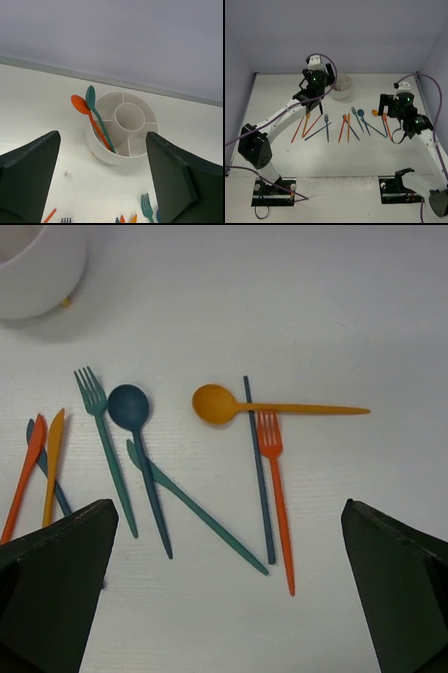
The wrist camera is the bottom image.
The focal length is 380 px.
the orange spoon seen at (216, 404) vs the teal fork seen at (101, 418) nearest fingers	The orange spoon
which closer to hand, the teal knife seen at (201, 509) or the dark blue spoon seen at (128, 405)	The teal knife
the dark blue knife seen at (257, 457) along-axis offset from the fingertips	0.161 m
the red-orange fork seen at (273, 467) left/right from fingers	Right 0.044 m
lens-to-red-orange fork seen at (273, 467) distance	0.368 m
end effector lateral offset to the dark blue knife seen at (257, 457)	Right 0.030 m
